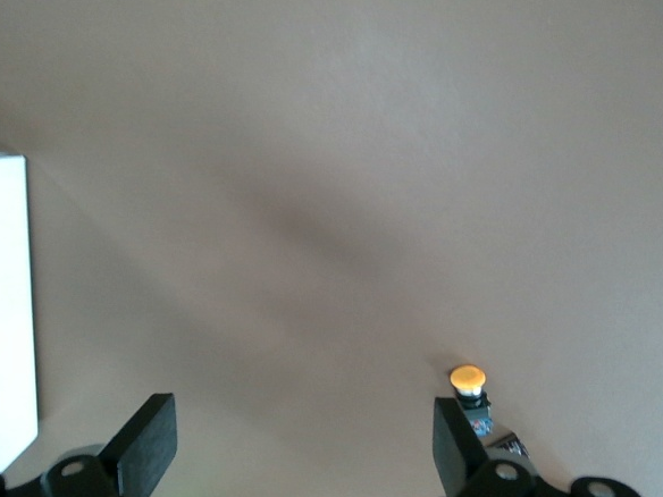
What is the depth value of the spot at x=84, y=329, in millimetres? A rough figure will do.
Approx. 526 mm
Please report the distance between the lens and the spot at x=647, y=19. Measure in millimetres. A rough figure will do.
Approx. 411 mm
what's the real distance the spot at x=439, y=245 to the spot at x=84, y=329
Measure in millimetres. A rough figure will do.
Approx. 428 mm
